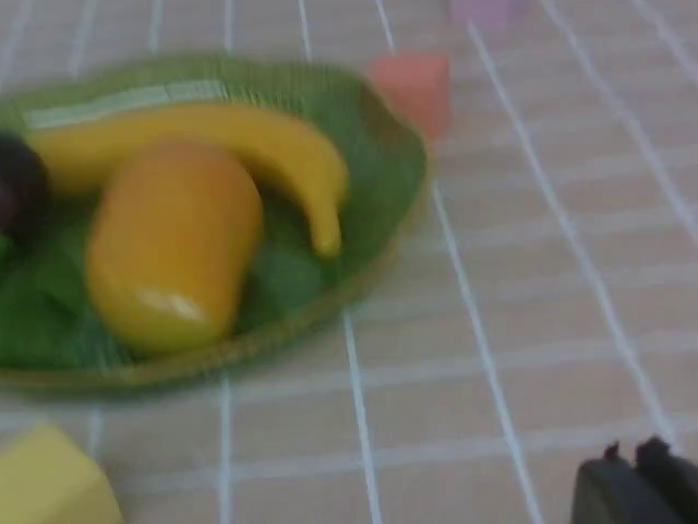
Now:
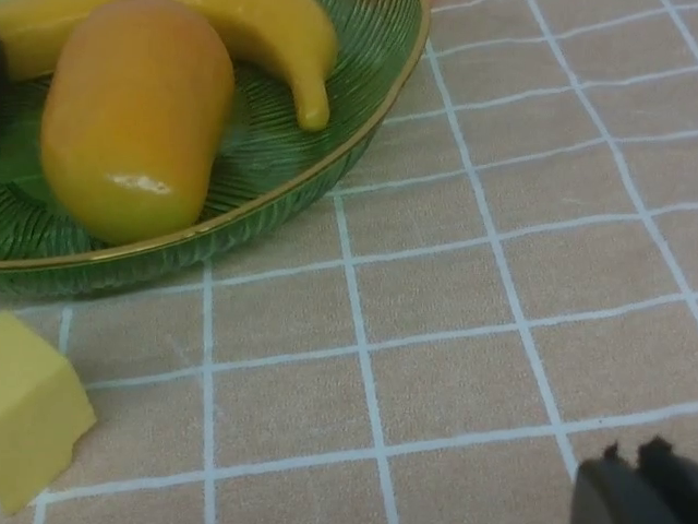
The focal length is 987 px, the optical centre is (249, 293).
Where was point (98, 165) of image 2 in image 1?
[133, 285]
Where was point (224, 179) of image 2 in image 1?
[247, 301]
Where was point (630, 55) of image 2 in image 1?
[615, 198]
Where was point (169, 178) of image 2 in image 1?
[199, 302]
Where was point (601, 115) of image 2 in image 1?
[588, 253]
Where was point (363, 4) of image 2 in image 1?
[374, 144]
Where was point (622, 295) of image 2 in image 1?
[604, 421]
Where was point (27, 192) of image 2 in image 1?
[61, 302]
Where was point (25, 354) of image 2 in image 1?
[63, 456]
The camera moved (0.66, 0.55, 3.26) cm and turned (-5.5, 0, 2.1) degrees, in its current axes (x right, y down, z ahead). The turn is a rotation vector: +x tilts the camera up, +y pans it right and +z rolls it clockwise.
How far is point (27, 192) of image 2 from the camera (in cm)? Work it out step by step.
Match in image 1: (61, 302)
Lens distortion: small
Corrected for the turn = (61, 302) rotated by (5.5, 0, -2.1) degrees = (59, 214)
Disparity in x = 59 - 27 = 32 px
Pixels from centre = 59 - 249 = -190 px
Depth = (focal length * move right - pixels from centre * move ahead) / disparity = (987 * 0.66 - (-190) * 3.26) / 32 = (651.42 - (-619.4)) / 32 = 1270.82 / 32 = 39.7 cm
